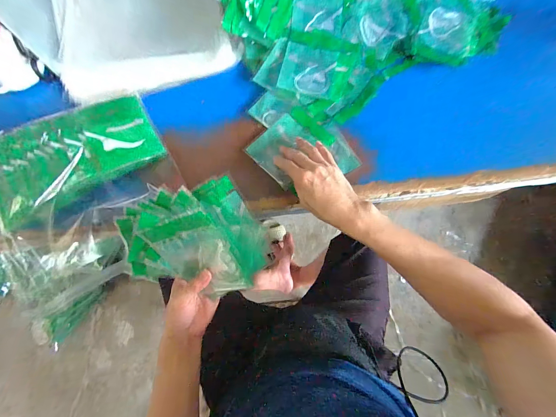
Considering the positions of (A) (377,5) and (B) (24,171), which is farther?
(A) (377,5)

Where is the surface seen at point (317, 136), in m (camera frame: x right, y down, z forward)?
(0.072, -0.131, 0.454)

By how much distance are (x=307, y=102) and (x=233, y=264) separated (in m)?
0.322

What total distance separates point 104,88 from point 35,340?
1.148 m

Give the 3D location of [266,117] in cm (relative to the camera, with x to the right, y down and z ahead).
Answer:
(-2.2, -16.9, 46.3)

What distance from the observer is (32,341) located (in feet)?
3.390

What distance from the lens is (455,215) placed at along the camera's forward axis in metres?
1.195

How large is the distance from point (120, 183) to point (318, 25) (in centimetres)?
47.7

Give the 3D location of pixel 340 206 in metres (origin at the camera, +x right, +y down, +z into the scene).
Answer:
(0.087, -0.003, 0.349)

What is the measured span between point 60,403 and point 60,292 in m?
0.425

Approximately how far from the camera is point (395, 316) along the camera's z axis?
1.017 metres

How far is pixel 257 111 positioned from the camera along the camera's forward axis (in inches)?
18.36

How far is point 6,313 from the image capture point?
1.051 metres

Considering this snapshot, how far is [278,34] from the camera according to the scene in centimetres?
48.1

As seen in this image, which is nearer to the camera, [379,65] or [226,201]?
[226,201]

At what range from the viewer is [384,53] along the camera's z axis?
1.660ft

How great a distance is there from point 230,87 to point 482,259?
1232mm

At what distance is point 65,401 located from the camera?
0.985m

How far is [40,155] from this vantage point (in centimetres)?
39.8

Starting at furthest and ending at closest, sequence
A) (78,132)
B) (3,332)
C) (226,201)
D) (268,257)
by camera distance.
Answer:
1. (3,332)
2. (268,257)
3. (78,132)
4. (226,201)

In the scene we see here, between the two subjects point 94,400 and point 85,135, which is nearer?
point 85,135

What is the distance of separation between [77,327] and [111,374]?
241 mm

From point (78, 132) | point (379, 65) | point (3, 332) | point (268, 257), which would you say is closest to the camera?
point (78, 132)
